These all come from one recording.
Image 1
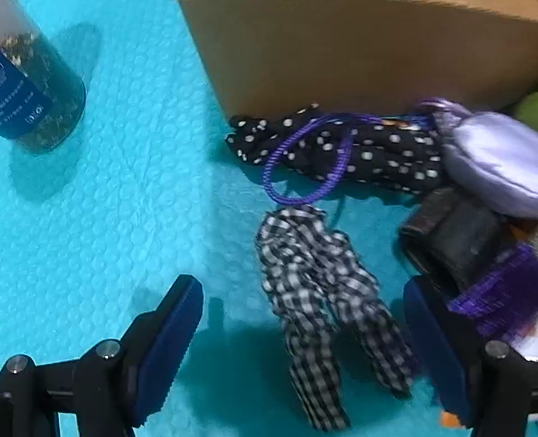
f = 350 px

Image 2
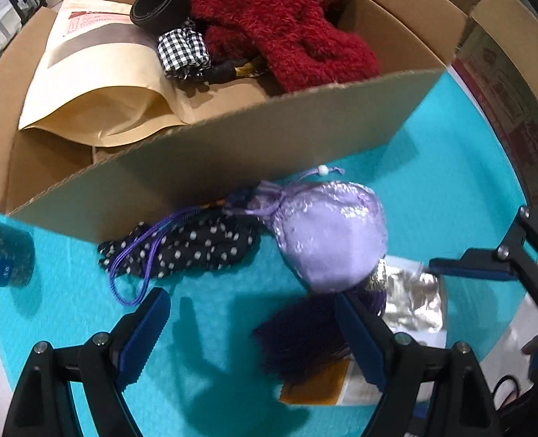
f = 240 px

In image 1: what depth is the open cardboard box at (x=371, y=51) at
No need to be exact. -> 10 centimetres.
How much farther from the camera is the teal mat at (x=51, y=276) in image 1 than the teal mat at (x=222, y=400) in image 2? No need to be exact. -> 4 centimetres.
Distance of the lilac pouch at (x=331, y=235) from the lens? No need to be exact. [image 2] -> 11 centimetres.
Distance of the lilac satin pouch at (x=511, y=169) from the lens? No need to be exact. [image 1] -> 9 centimetres.
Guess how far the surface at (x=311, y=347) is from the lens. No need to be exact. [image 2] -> 11 centimetres.
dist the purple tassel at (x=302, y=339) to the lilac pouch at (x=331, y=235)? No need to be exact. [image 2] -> 6 centimetres.
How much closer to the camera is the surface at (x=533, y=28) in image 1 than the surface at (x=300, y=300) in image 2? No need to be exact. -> 6 centimetres.
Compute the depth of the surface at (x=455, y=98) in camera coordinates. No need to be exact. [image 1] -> 13 centimetres.
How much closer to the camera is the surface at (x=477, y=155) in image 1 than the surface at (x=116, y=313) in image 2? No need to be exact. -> 3 centimetres.
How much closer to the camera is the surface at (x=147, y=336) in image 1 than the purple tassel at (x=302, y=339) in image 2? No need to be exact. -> 3 centimetres.
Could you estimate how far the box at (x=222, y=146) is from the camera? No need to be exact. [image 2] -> 9 centimetres.
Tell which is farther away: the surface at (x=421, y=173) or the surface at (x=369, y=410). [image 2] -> The surface at (x=421, y=173).
